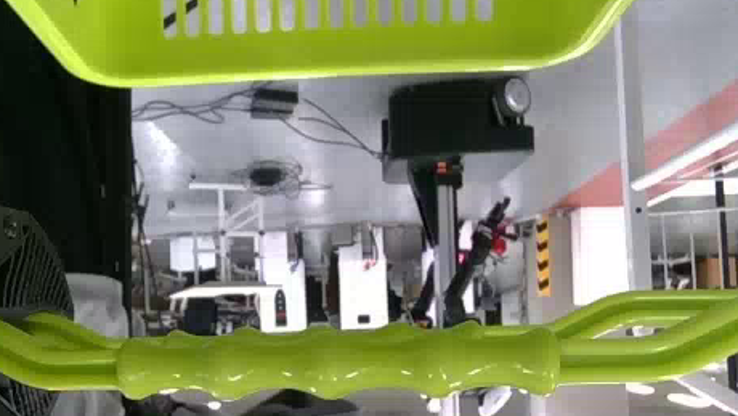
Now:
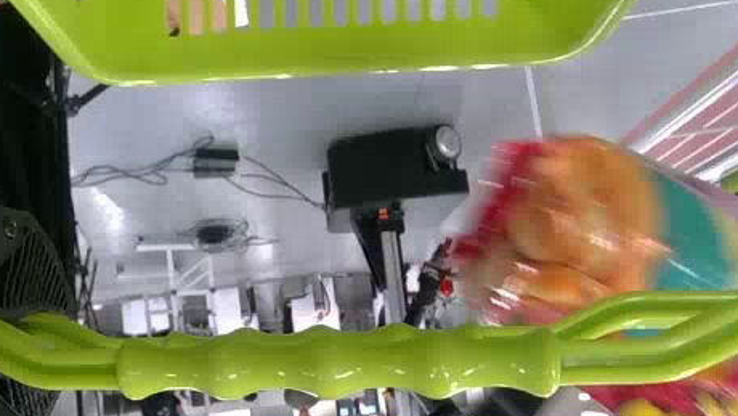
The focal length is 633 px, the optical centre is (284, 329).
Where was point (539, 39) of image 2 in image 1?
moved
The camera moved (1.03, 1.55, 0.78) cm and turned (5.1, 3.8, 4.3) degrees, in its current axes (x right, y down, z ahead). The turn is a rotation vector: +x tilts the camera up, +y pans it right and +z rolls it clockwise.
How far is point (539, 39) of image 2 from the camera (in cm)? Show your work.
In image 1: it moved, so can't triangulate
Depth by eye ≈ 30.2 cm
